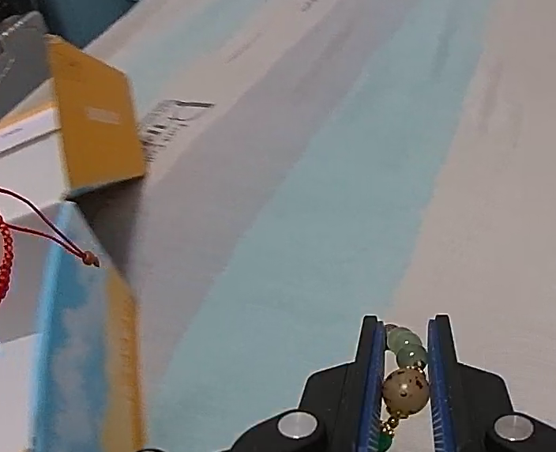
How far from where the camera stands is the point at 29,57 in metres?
0.968

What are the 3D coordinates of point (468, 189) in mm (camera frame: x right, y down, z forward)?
(170, -33, 411)

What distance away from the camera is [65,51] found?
35.3 cm

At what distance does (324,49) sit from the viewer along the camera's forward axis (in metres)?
0.699

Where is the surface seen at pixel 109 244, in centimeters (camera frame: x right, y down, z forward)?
(-17.5, 1.9, 48.0)

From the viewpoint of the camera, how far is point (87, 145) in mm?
385

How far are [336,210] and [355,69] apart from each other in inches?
11.00

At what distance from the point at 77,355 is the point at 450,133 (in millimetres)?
406

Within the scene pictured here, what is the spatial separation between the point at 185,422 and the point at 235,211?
8.33 inches

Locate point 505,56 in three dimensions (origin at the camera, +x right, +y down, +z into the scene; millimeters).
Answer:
(295, -231, 574)

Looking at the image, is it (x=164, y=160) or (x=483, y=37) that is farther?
(x=483, y=37)

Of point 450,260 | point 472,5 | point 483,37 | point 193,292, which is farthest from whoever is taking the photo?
point 472,5

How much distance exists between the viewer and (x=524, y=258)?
337 mm

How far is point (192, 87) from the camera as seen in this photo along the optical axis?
71.2cm

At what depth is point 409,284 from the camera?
1.153ft

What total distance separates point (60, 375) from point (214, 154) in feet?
1.148

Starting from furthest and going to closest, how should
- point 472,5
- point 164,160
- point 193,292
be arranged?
point 472,5 > point 164,160 > point 193,292

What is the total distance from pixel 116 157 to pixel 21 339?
0.650ft

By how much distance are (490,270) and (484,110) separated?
0.780 ft

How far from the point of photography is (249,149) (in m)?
0.544

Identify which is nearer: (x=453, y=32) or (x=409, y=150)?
(x=409, y=150)

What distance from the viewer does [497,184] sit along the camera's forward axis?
16.05 inches

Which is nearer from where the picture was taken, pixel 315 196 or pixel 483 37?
pixel 315 196
